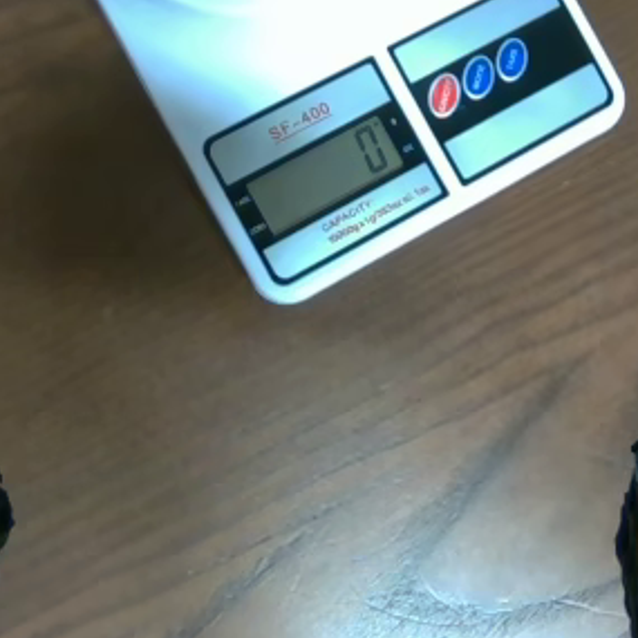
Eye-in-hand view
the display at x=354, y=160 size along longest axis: 2.0 inches.
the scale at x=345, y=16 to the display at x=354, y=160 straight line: 2.0 inches.
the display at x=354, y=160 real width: 0.8 inches.
